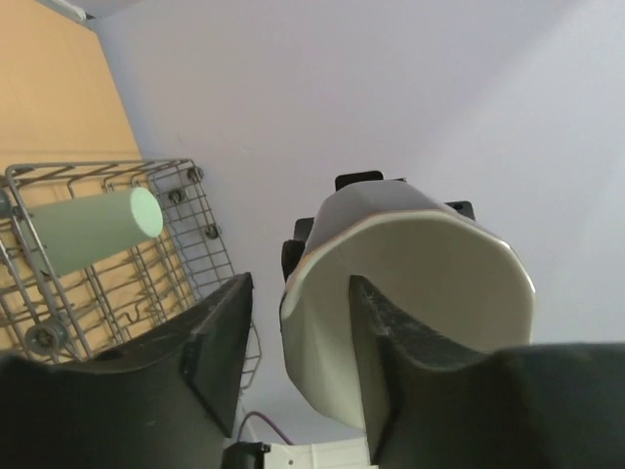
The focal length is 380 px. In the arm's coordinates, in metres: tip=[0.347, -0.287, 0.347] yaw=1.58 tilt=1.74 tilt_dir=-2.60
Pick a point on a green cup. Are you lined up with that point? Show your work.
Green cup: at (93, 230)
Spot straight below the gripper: left of the picture
Error right in the picture ≈ -0.019 m (as if seen from straight overhead; perspective puts the point's pixel right of the landing spot)
Error up in the picture ≈ 0.250 m
Picture right, in the arm's axes = (cos(yaw), sin(yaw)) = (cos(1.58), sin(1.58)) = (-0.009, 1.000)
Picture up, in the arm's axes = (-sin(yaw), cos(yaw)) = (-1.000, -0.009)
Move = error right × picture right + error up × picture up = -0.019 × (-0.009, 1.000) + 0.250 × (-1.000, -0.009) = (-0.250, -0.021) m
Goal = tip + move = (0.347, -0.287) + (-0.250, -0.021) = (0.097, -0.308) m
Distance to move = √((-0.250)² + (-0.021)²) = 0.251 m
Lined up (within 0.02 m)? 0.251 ≥ 0.02, so no
